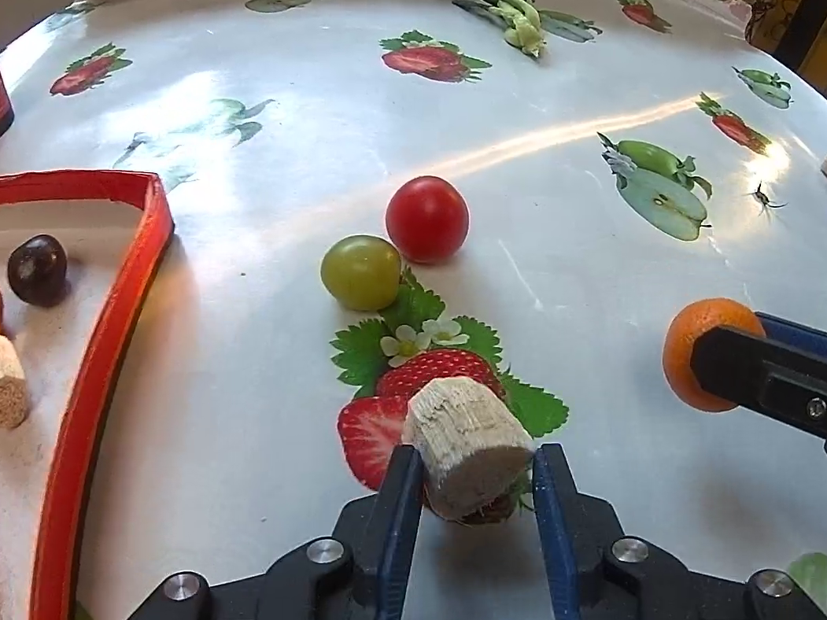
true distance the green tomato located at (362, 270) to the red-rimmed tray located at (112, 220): 11.8cm.
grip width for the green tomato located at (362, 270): 2.7cm.
